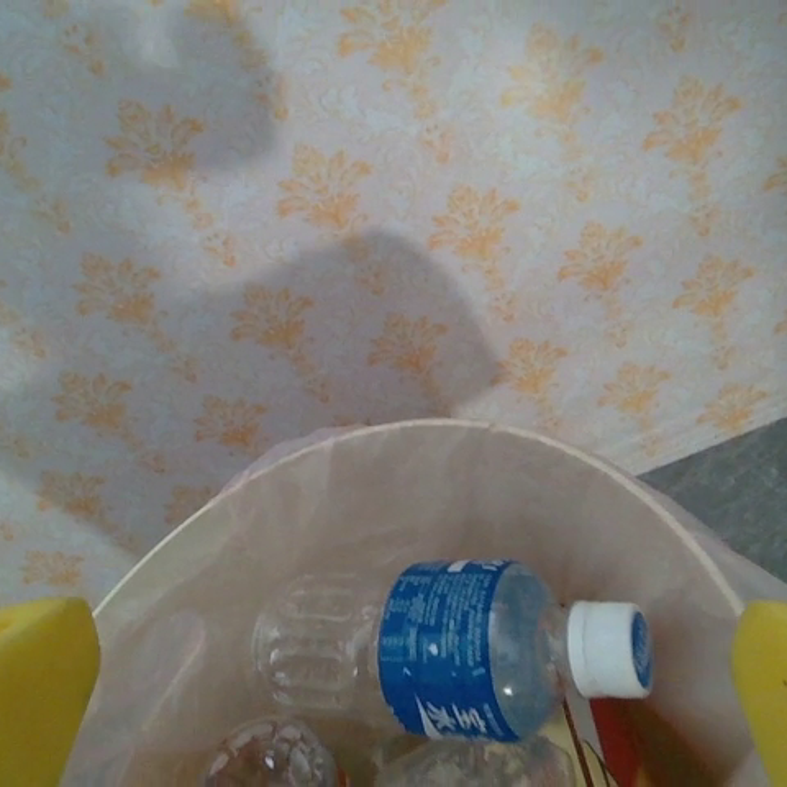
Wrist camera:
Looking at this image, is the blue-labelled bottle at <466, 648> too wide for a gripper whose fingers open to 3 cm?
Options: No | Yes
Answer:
Yes
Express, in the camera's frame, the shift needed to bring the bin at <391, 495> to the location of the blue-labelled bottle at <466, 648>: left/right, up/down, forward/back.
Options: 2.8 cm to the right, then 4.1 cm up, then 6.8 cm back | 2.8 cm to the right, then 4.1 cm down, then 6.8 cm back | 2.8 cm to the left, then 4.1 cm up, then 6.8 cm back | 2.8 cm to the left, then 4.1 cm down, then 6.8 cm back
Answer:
2.8 cm to the right, then 4.1 cm down, then 6.8 cm back
